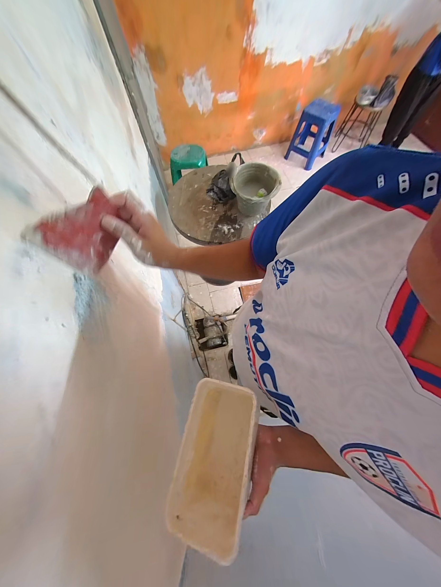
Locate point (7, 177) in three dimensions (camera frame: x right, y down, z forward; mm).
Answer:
(-238, -130, 209)

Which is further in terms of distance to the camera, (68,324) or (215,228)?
(215,228)

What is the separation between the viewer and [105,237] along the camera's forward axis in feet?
0.979

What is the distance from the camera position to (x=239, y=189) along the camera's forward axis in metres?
1.033

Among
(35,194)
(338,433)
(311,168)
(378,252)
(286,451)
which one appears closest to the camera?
(378,252)

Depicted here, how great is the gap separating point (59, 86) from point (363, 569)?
3.723 ft

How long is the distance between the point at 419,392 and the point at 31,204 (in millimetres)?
439

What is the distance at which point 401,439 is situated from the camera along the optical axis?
160 mm

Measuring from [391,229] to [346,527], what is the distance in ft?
2.235

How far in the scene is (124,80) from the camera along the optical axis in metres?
1.129

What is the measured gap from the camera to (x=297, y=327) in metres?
0.236

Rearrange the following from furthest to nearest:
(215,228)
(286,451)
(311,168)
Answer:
1. (311,168)
2. (215,228)
3. (286,451)

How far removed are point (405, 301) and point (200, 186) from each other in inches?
49.21

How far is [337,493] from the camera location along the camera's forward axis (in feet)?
1.643

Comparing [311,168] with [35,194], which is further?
[311,168]

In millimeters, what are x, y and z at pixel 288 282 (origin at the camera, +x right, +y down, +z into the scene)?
(90, -14, 245)

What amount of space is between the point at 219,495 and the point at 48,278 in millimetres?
458

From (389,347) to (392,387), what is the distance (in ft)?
0.112

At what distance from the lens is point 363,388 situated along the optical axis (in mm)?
175

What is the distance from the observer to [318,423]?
0.743 feet

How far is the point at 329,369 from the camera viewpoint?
0.660 ft

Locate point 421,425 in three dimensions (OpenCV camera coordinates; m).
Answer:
(0.157, 0.103, 0.146)

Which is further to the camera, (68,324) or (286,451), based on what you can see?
(286,451)
